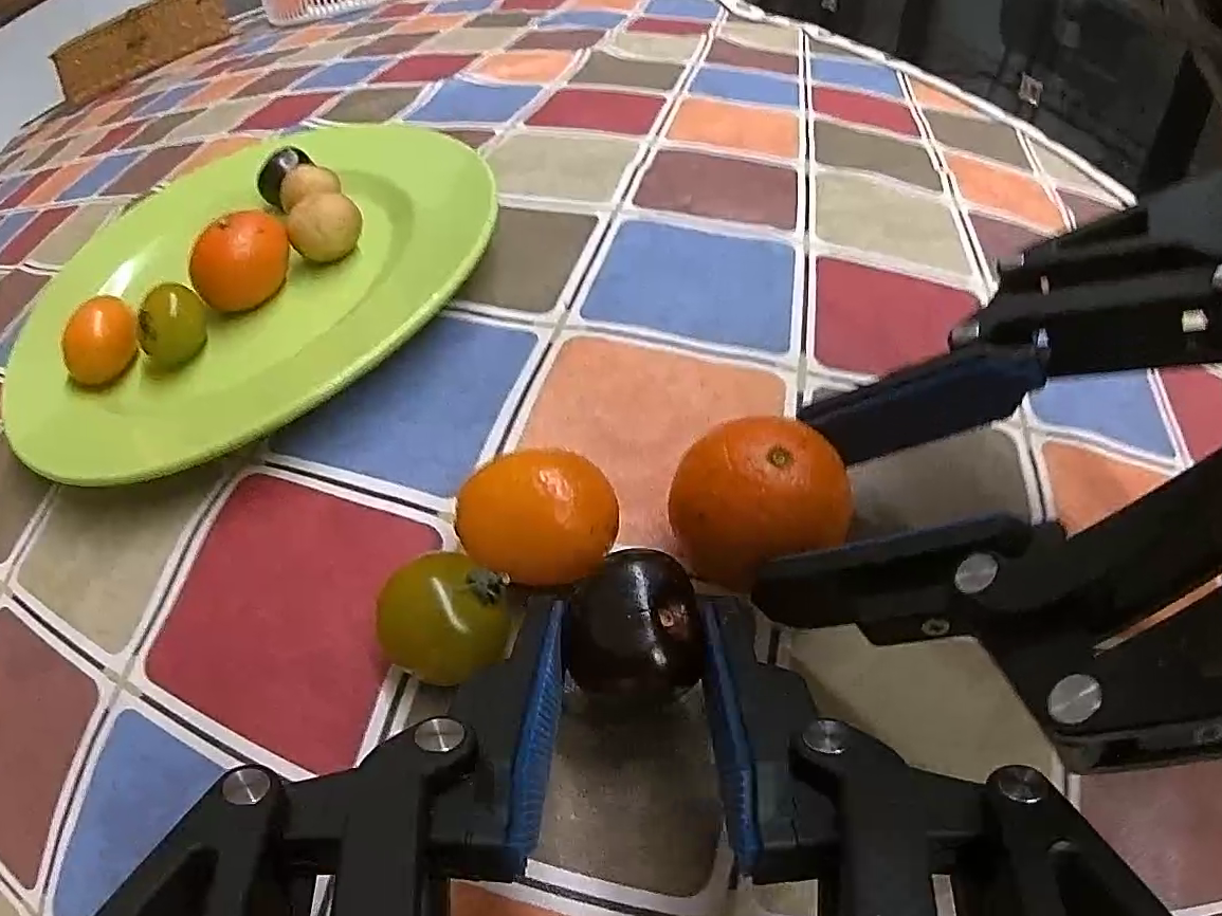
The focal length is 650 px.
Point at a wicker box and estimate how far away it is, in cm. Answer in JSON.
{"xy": [143, 44], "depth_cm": 53.1}
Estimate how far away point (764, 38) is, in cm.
44.8
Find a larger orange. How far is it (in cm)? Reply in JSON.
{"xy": [759, 499], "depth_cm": 12.4}
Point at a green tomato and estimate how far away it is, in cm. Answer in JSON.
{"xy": [439, 618], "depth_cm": 11.7}
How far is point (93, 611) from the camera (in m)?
0.133
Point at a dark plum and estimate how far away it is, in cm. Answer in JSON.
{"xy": [635, 626], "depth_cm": 11.1}
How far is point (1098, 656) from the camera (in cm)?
6.6
